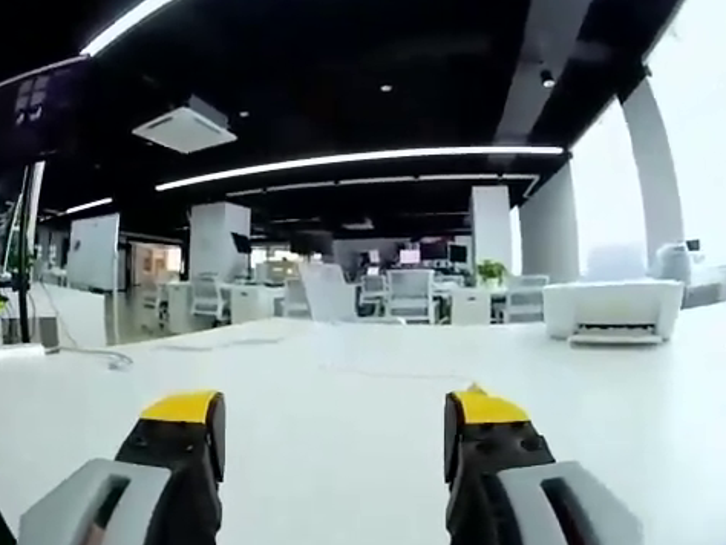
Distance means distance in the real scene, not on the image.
Query: Can you estimate how far point (549, 35) is from point (184, 310)? Round it. Reply in plain English.
Result: ~5.2m
Query: Point (549, 35) is how far from the camera? Round it. Reply in plain English.
Result: The camera is 1.8m from point (549, 35).
Query: How far is point (500, 319) to point (360, 450)? Round it. Reply in plain English.
Result: roughly 3.3m
